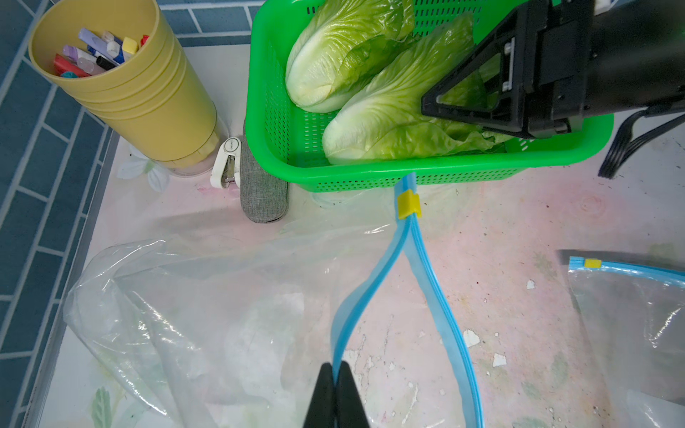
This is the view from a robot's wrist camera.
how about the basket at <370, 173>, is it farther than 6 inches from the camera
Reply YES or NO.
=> YES
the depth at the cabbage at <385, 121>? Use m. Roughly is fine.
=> The cabbage at <385, 121> sits about 0.24 metres away.
